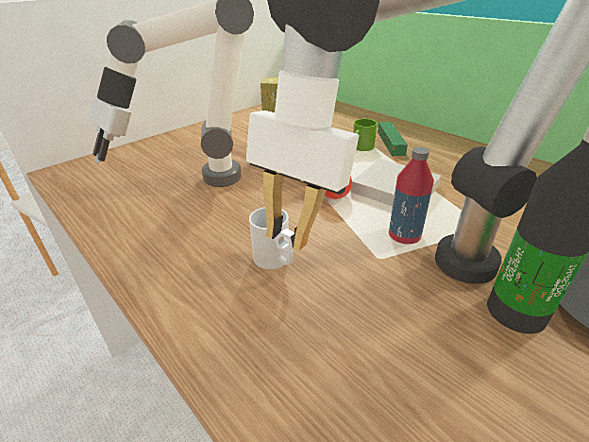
**Question:** Which is at less depth: point (233, 169) or the mug at (266, 246)?
**Answer:** The mug at (266, 246)

**Question:** Not the pixel distance, the real one: how far is the mug at (266, 246) from the box at (392, 139)?
**Answer:** 617 mm

**Question:** Which is closer to the camera if you compare point (222, 148) and the box at (392, 139)?
**Answer:** Point (222, 148)

**Question:** What's the distance from my viewpoint to point (489, 189)?
**Answer:** 555 mm

